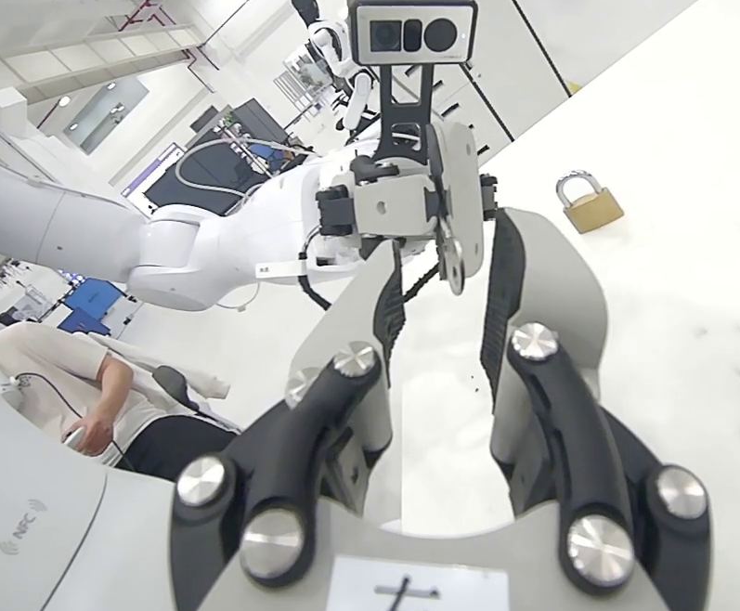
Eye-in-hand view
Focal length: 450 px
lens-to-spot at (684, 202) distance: 32.3 cm
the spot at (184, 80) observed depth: 553.0 cm
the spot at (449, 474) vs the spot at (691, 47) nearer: The spot at (449, 474)
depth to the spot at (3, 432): 36.8 cm
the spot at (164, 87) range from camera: 552.7 cm
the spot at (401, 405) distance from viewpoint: 45.0 cm
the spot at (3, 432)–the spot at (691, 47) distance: 77.1 cm
